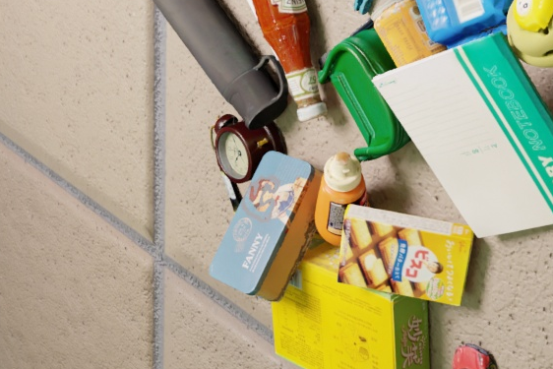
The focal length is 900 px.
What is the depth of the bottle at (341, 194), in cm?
101.3
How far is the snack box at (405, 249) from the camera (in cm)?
97.8
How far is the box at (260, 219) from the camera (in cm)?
107.9
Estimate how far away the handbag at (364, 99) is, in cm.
97.3
